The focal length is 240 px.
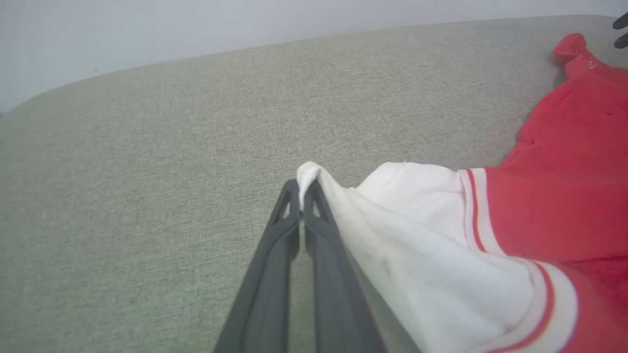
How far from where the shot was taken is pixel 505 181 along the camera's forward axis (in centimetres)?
14.7

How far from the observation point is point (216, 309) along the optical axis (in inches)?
4.88

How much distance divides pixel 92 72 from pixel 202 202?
0.571 m

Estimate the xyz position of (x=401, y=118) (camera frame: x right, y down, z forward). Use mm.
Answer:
(76, -43, 206)

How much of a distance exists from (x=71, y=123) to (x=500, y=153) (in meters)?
0.404

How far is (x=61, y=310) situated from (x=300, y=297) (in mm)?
136

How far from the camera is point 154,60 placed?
49.9cm

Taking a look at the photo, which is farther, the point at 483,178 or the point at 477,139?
the point at 477,139

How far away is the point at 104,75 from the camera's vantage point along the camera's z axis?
12.88 inches

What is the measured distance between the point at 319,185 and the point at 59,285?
17.2cm

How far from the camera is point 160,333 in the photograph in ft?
0.387

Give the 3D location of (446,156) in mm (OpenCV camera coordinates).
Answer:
(100, -9, 178)

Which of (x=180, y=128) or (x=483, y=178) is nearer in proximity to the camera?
(x=483, y=178)

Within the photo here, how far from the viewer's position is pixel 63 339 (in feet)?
0.381

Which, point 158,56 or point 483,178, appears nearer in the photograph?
point 483,178

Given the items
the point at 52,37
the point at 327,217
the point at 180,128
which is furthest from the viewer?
the point at 52,37

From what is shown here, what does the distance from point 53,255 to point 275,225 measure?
17.4 centimetres

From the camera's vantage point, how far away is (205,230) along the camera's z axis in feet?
0.494

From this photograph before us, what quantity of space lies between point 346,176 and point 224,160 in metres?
0.095

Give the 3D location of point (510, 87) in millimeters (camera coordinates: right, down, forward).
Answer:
(196, -81, 229)

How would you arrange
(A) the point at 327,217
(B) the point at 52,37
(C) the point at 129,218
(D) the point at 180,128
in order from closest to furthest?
(A) the point at 327,217
(C) the point at 129,218
(D) the point at 180,128
(B) the point at 52,37

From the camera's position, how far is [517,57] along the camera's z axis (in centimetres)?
26.8

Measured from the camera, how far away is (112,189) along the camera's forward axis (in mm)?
176
